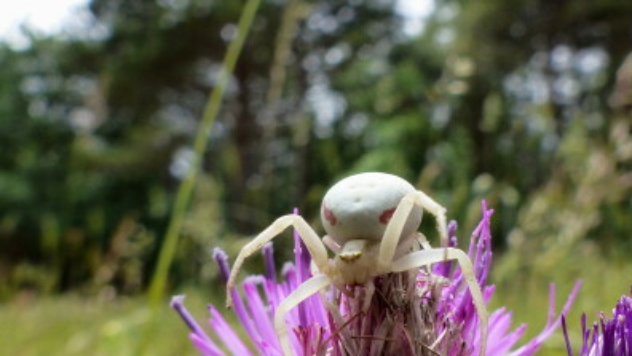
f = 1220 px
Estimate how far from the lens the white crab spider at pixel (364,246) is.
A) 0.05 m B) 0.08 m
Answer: B
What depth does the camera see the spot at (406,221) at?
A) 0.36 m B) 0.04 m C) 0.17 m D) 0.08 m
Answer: D
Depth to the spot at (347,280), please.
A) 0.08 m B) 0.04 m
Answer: A
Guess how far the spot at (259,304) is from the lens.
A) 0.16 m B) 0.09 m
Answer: B
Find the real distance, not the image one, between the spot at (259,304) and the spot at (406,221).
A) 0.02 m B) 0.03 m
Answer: A
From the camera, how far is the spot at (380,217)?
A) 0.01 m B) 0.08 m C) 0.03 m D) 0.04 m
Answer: B
